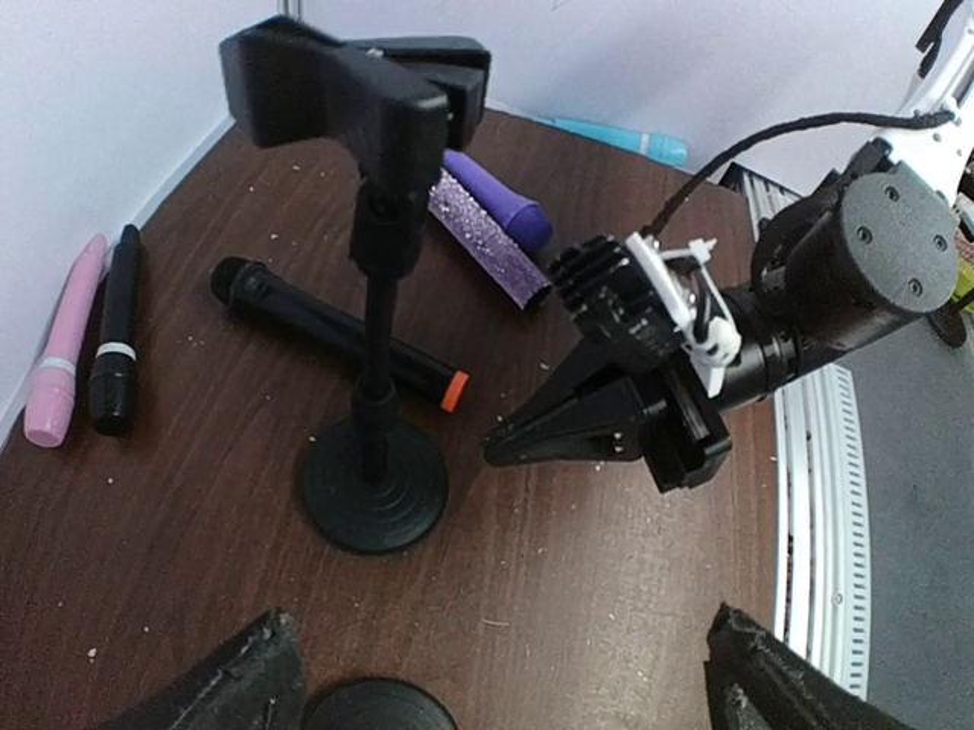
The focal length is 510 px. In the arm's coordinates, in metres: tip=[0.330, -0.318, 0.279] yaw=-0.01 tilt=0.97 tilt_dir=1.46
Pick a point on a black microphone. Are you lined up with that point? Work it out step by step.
Black microphone: pixel (327, 338)
Spot straight below the gripper: (447, 652)
Gap right in the picture ≈ -0.110 m
Gap up in the picture ≈ 0.229 m
Picture right, in the arm's axes = (cos(yaw), sin(yaw)) = (cos(-0.01), sin(-0.01)) = (1.000, -0.010)
Picture up, in the arm's axes = (-sin(yaw), cos(yaw)) = (0.010, 1.000)
Move = gap right × picture right + gap up × picture up = -0.110 × (1.000, -0.010) + 0.229 × (0.010, 1.000) = (-0.108, 0.230) m
Goal = tip + move = (0.330, -0.318) + (-0.108, 0.230) = (0.222, -0.088) m
Length of the move = √((-0.108)² + 0.230²) = 0.254 m
Lined up (within 0.02 m)? 0.254 ≥ 0.02, so no
